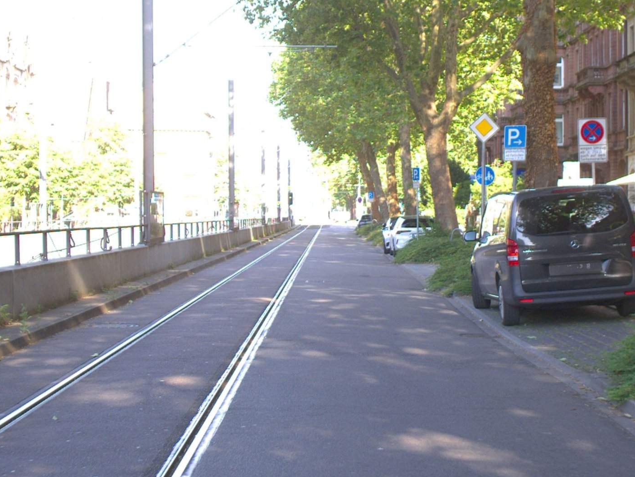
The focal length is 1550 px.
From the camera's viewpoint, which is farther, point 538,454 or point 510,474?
point 538,454

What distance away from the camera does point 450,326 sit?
2336cm

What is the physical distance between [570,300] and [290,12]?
96.2ft

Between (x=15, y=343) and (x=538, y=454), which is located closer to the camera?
(x=538, y=454)

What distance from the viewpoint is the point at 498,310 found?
24.9 m

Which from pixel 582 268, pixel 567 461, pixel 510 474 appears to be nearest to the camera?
pixel 510 474

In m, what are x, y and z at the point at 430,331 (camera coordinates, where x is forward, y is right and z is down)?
(22.27, 1.62, 1.32)

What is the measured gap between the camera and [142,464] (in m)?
10.5

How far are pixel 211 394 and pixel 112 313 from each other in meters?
10.3

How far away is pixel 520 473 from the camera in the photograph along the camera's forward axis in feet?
33.1

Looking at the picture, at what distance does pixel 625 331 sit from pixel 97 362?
7364 millimetres

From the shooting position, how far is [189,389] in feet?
49.0

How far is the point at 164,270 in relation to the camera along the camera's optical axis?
111 ft

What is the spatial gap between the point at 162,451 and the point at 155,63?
2494 cm

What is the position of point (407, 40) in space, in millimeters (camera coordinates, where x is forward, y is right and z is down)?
(48644, 2826, -6156)

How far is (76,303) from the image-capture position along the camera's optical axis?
22.8 m

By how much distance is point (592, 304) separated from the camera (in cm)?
2075

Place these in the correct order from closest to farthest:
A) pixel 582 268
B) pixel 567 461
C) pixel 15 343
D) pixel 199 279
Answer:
pixel 567 461 → pixel 15 343 → pixel 582 268 → pixel 199 279

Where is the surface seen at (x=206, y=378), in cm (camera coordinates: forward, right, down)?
(1582, -114, 141)

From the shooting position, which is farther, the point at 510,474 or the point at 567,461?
the point at 567,461

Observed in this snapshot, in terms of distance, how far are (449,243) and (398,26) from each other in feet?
23.3

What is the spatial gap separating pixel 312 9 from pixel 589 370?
116 feet

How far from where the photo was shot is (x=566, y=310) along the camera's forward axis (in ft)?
68.2
